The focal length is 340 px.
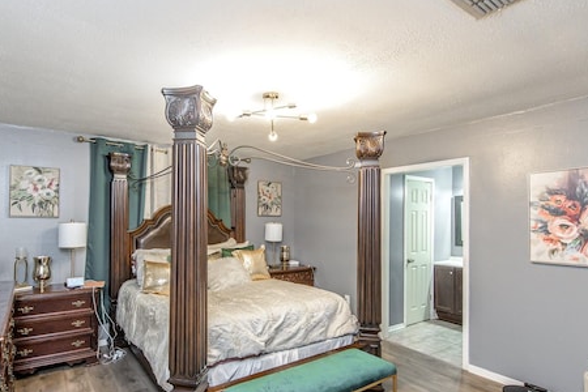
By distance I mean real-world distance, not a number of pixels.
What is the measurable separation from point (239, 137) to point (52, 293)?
98.3 inches

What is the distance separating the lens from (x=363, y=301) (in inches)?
115

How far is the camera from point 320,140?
4.23 meters

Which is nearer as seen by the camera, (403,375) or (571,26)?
(571,26)

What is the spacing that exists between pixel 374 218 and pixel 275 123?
4.39 feet

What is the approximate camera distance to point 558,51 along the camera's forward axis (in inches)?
83.4

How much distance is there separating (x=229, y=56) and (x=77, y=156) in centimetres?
263

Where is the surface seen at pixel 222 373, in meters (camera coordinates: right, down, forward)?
(-0.48, 1.18, 2.18)

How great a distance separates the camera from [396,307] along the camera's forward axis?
15.3ft

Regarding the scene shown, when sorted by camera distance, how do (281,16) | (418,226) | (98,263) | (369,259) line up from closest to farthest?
1. (281,16)
2. (369,259)
3. (98,263)
4. (418,226)

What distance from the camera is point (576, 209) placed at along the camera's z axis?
114 inches

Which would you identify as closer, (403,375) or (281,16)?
(281,16)

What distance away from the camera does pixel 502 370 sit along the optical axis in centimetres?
326

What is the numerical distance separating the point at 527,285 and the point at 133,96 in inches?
144

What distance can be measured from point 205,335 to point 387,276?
119 inches

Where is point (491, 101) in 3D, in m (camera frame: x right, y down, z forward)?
(1.57, -0.75, 2.96)

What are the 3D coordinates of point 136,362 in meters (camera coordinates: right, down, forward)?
(-1.63, 1.72, 3.28)

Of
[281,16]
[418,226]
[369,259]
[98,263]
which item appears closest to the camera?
[281,16]

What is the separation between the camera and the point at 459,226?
18.6 feet

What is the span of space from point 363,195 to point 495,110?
4.63 feet

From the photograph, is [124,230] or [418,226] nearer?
[124,230]

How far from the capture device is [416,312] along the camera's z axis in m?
5.00

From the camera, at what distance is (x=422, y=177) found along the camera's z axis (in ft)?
17.0
